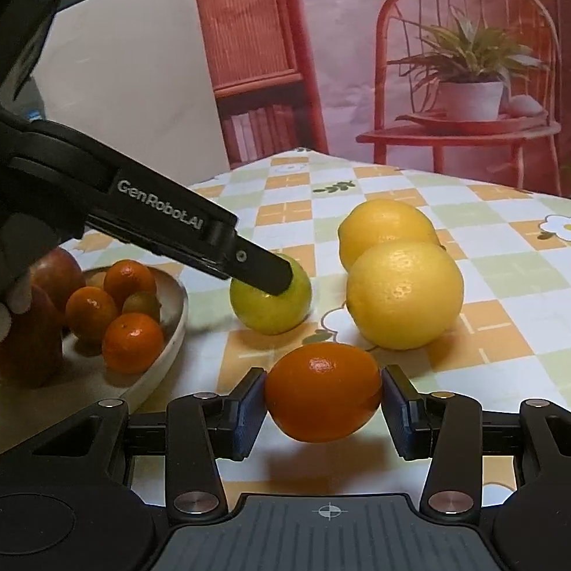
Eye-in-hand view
> Assuming grippers parked at each side edge of the image and the closer one picks things up, will the right gripper pick up the yellow lemon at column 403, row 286?
Options: yes | no
yes
> Suppose a camera move to centre the yellow lemon is too large. Which side of centre will the yellow lemon end up on, left or right?
Options: right | left
left
